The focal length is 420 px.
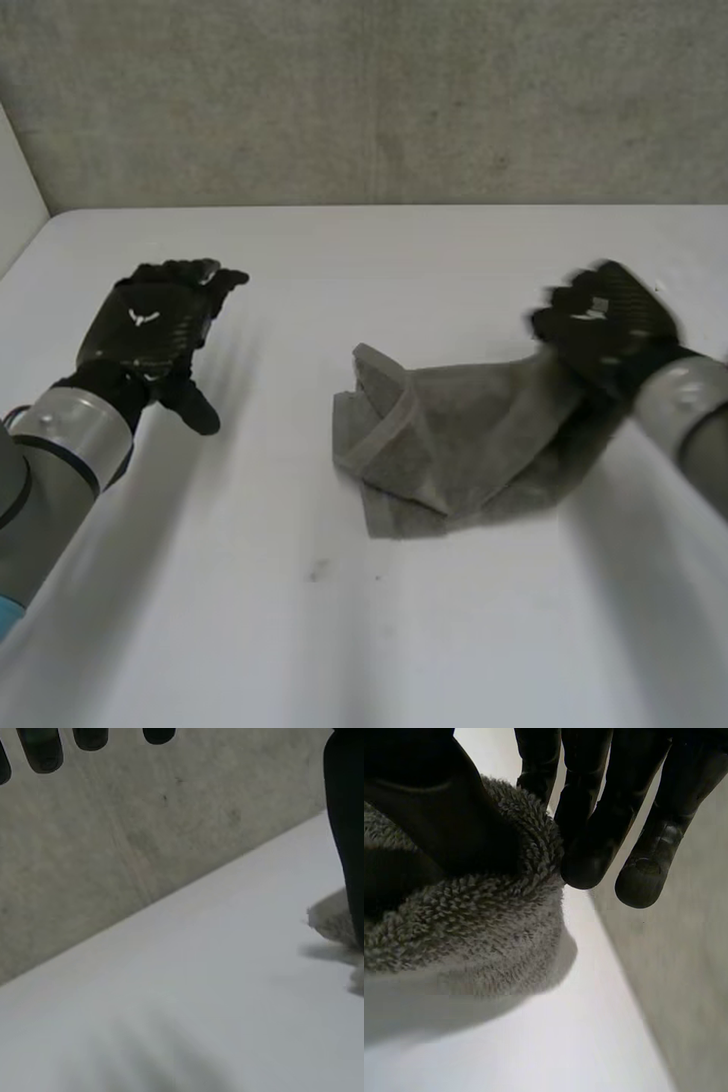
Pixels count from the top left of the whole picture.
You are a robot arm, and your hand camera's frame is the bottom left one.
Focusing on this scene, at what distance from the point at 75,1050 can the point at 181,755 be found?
51.6cm

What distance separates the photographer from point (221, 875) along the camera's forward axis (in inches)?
27.29

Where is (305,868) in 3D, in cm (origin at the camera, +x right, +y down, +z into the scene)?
(16.3, -5.6, 55.3)

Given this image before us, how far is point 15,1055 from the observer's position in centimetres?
40.2

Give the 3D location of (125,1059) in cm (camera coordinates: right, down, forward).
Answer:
(-4.4, 11.5, 32.1)

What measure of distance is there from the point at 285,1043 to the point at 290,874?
1.078 feet

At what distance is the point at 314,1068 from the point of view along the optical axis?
23.7cm

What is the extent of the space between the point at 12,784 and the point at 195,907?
0.319 metres

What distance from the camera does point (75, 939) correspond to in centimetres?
65.9

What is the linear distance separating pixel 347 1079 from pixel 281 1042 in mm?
52

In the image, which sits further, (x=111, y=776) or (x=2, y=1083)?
(x=111, y=776)

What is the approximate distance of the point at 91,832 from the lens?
0.650 m

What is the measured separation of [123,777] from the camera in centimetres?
65.9

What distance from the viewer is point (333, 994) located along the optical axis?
0.291 meters

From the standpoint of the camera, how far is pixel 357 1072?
223 millimetres

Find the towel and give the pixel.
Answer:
[332,919]

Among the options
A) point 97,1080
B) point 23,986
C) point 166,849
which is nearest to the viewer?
point 97,1080
